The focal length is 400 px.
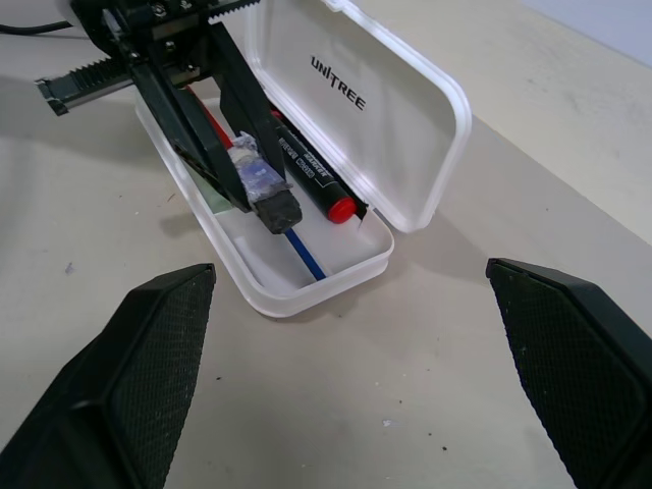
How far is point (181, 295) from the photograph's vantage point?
0.082 m

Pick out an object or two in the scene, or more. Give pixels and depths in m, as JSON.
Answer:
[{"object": "red marker", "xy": [315, 187], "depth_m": 0.234}, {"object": "white pencil case", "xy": [406, 121], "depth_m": 0.190}]

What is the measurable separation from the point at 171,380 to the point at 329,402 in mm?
114

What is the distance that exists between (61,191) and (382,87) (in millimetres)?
193

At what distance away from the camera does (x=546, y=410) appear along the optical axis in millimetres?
77

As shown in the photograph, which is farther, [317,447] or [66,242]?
[66,242]

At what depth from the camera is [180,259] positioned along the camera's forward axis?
0.705 feet

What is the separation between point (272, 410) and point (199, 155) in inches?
4.28

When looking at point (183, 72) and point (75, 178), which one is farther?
point (75, 178)

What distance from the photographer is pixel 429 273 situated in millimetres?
234

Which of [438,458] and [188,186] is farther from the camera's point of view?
[188,186]

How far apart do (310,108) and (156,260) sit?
0.437 ft

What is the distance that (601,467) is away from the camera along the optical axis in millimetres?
63

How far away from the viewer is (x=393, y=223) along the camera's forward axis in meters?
0.223

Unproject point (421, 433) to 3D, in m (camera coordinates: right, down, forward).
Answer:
(0.043, 0.081, 0.171)

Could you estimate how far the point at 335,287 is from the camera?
0.208m

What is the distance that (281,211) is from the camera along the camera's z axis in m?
0.162

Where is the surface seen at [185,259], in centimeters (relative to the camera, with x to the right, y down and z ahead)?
(-7.2, 0.8, 21.5)
